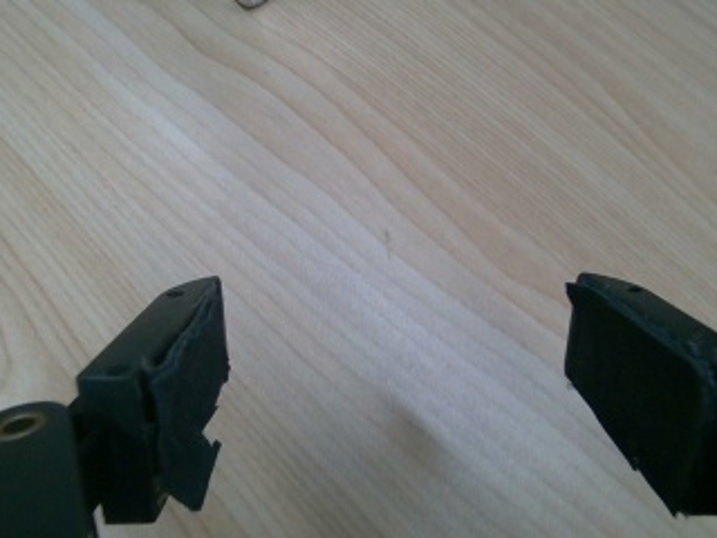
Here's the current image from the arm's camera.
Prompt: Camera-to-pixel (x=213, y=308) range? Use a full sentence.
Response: The estimated depth of pixel (x=213, y=308) from the camera is 87 mm.

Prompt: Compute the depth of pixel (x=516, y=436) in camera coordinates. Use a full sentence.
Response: The distance from the camera to pixel (x=516, y=436) is 140 mm.

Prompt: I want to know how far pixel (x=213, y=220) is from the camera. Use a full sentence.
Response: The distance between the camera and pixel (x=213, y=220) comes out to 149 mm.

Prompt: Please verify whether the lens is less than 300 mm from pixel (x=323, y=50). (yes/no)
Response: yes

